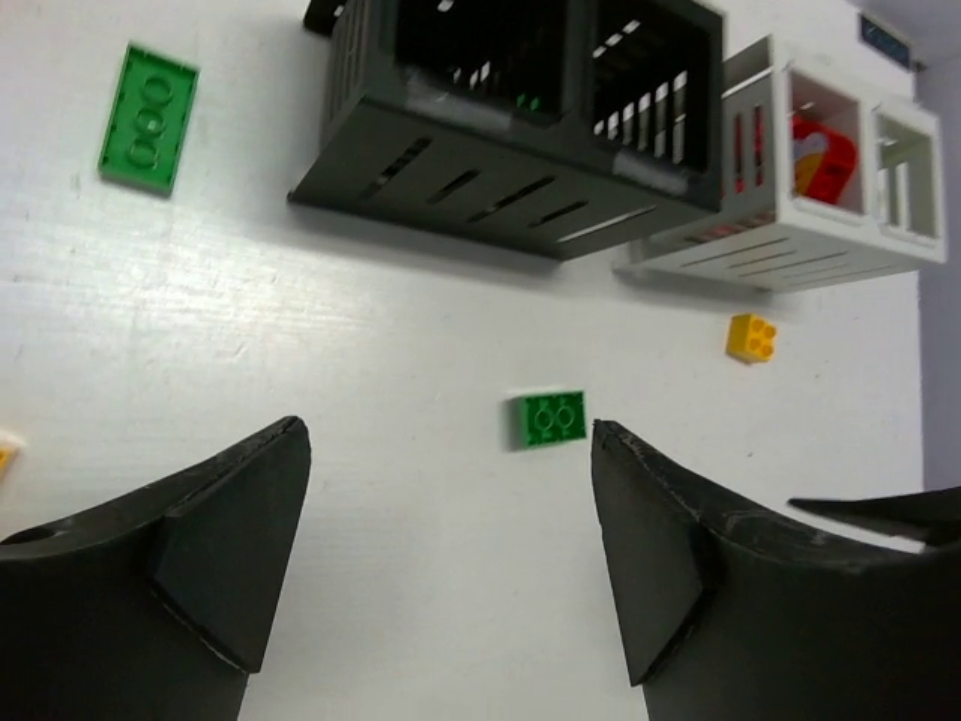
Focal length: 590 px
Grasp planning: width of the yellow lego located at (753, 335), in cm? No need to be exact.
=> 4 centimeters
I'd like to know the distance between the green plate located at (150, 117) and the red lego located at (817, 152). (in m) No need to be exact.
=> 0.37 meters
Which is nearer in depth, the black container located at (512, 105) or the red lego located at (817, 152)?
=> the black container
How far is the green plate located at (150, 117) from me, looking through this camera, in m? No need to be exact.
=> 0.28 meters
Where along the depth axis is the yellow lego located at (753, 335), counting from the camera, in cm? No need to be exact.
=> 47 centimeters
